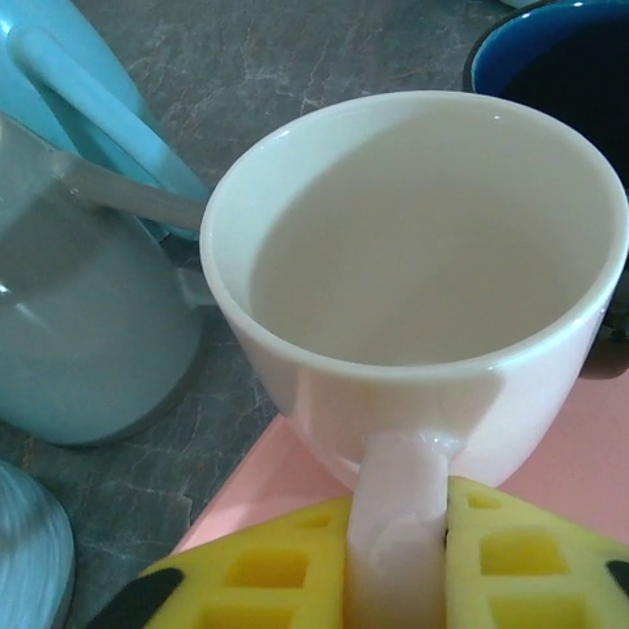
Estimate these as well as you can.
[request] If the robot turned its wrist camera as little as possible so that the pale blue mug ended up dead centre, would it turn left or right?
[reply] Left.
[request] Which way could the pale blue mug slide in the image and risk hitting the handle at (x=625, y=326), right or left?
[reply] Right.
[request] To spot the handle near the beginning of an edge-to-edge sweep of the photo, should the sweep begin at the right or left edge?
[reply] Right.
